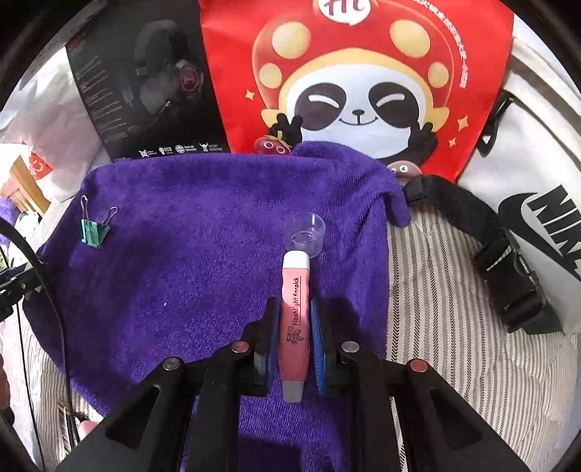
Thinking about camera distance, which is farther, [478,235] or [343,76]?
[478,235]

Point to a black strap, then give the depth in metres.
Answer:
(483, 233), 0.139 metres

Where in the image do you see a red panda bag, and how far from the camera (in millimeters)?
[356,84], 123 millimeters

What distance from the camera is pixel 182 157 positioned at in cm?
17.5

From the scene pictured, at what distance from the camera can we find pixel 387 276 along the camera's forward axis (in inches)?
4.26

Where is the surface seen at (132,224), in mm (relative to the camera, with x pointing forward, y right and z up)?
(179, -155, 14)

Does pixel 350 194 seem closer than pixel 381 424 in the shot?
No

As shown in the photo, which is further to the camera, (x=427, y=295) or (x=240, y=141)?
(x=240, y=141)

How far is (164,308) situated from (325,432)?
129 millimetres

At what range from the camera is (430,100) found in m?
0.12

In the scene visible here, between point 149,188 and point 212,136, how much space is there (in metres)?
0.08

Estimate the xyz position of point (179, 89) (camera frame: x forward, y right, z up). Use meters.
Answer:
(0.158, -0.105, 0.139)

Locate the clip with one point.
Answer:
(93, 231)

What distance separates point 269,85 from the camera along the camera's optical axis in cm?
13.7

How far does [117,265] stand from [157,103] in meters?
0.16

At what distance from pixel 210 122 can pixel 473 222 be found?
261 millimetres

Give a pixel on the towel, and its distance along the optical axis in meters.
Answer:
(189, 254), 0.156 meters

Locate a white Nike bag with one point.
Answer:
[538,182]

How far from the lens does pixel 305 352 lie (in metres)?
0.10

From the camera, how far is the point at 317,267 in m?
0.14

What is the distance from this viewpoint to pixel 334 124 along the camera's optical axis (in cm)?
15.1

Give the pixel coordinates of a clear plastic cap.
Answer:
(307, 233)

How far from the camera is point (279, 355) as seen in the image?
0.338 feet
